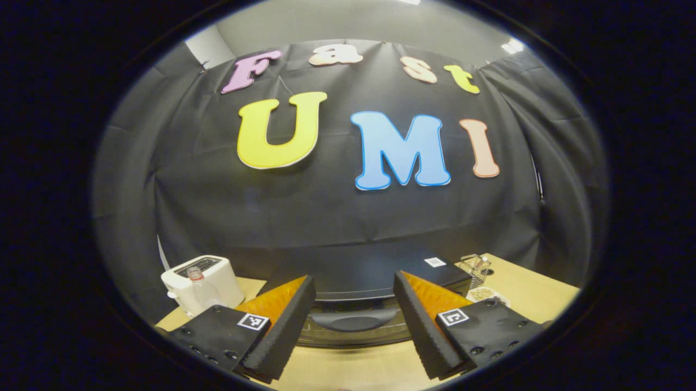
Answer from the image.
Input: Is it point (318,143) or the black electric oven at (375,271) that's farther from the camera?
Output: point (318,143)
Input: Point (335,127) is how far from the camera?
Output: 54.3 centimetres
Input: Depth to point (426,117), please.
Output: 56.6 centimetres
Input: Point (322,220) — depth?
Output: 55.1 centimetres
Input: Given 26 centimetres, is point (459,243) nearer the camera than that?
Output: no
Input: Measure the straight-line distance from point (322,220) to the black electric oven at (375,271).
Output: 30.5 centimetres
